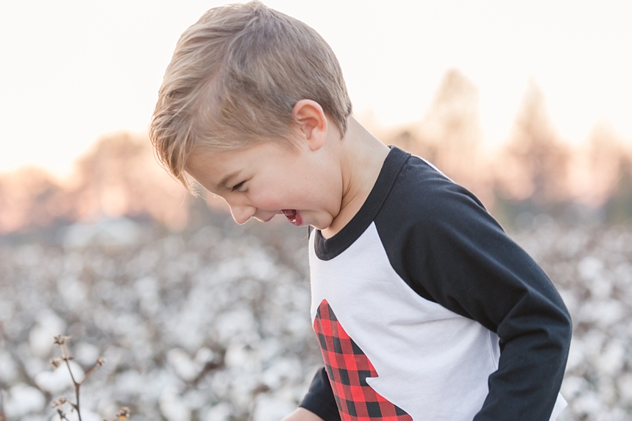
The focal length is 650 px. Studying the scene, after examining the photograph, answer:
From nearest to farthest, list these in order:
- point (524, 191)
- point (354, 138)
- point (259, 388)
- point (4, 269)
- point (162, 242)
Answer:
point (354, 138) < point (259, 388) < point (4, 269) < point (162, 242) < point (524, 191)

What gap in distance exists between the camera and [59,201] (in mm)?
21236

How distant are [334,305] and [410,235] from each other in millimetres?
223

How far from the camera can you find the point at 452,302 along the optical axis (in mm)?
978

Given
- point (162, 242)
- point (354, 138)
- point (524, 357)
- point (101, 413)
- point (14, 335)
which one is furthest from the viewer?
point (162, 242)

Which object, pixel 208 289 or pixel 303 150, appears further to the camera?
pixel 208 289

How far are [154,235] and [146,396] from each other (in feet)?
22.1

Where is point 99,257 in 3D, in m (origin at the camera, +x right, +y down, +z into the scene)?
(-2.41, 0.52, 7.20)

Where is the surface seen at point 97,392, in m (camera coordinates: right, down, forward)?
(-1.04, 0.86, 3.07)

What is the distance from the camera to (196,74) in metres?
1.01

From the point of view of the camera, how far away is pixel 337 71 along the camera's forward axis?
1.09 metres

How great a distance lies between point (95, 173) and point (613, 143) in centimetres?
1484

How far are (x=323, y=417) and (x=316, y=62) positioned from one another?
0.72 meters

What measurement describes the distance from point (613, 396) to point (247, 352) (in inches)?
62.4

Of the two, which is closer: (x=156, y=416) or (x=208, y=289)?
(x=156, y=416)

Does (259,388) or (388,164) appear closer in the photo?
(388,164)

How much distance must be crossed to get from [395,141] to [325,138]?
8580 mm

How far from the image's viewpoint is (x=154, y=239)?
359 inches

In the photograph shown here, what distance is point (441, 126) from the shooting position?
14308mm

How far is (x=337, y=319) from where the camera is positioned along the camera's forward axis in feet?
3.66

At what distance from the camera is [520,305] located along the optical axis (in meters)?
0.91

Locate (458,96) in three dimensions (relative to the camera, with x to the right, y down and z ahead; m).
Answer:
(3.30, -2.63, 14.91)

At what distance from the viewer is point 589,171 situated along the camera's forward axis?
19.6 meters
